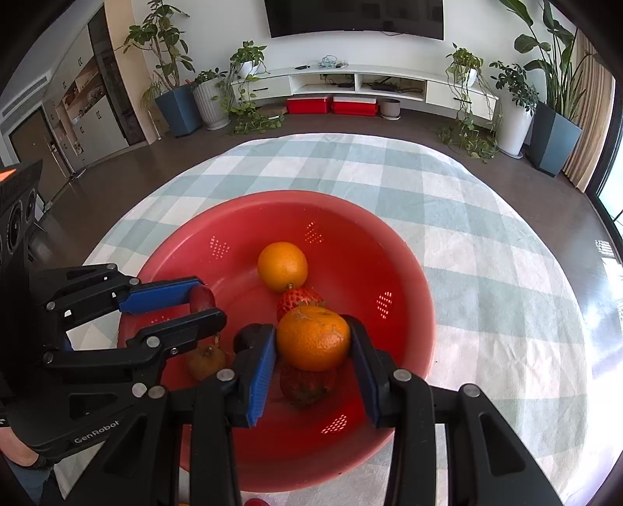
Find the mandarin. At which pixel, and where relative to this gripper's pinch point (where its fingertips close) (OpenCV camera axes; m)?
(314, 338), offset (0.000, -0.005, -0.022)

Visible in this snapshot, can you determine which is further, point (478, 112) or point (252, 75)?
point (252, 75)

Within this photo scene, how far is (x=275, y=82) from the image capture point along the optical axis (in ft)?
4.54

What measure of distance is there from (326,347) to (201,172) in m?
0.36

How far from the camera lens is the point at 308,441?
96 millimetres

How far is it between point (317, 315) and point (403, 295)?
5.0 cm

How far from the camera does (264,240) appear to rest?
0.20 metres

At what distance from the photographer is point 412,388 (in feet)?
0.23

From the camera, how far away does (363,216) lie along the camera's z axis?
0.16 m

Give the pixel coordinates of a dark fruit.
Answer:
[245,339]

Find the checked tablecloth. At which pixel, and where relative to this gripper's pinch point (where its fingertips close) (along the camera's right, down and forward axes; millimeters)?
[487, 234], offset (189, -76, 77)

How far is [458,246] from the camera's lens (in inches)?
7.89

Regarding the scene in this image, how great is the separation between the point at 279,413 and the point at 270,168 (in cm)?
30.1

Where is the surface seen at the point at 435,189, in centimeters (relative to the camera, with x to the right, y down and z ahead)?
(15.1, -10.0, 25.3)

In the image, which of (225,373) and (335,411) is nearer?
(225,373)

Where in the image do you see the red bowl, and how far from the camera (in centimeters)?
(409,273), 12.7 centimeters

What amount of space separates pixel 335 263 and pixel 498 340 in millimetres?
152

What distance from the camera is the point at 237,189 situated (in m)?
0.29

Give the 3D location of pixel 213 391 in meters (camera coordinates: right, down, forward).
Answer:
(-0.033, 0.040, 0.067)

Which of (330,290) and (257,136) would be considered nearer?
(330,290)

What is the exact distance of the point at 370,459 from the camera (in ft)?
0.37

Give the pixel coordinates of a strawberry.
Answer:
(300, 302)
